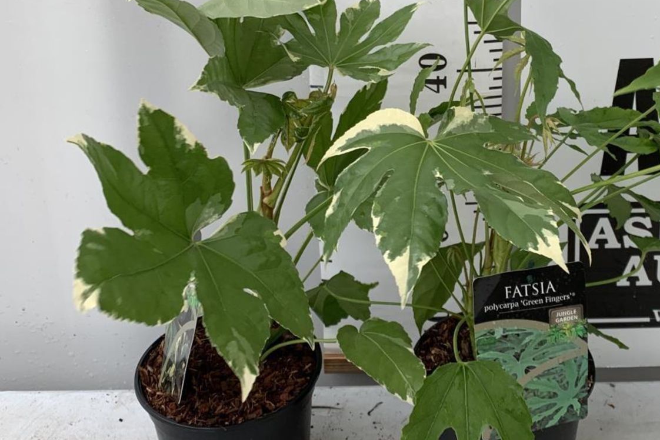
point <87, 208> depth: 1.35 m
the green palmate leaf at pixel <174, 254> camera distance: 0.96 m
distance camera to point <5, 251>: 1.36 m
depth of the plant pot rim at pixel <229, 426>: 1.14 m
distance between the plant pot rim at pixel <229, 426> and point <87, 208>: 0.32 m
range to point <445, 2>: 1.28 m
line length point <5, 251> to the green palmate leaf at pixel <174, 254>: 0.47 m
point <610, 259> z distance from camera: 1.35 m
